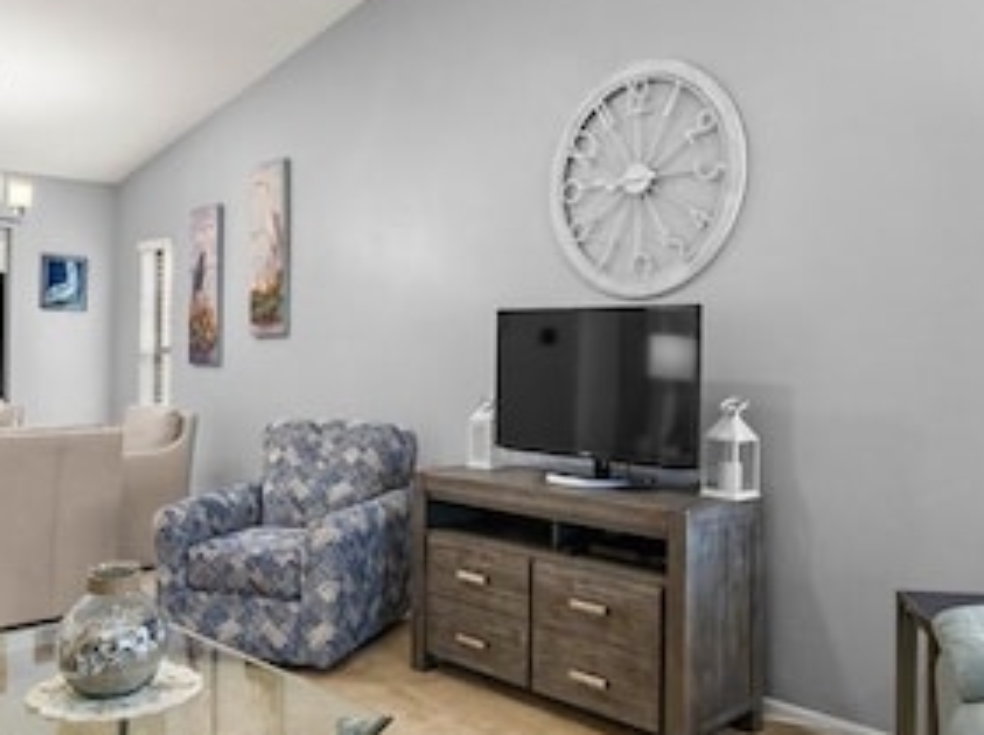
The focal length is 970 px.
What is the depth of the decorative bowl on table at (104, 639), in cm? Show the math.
Edge pixels: (111, 562), (111, 700)
Actual span ≈ 30.3 cm
Apparent span = 700 − 562 = 138 px
Distance from the camera = focal length × actual span ÷ apparent span = 970 × 30.3 ÷ 138 = 213.0 cm
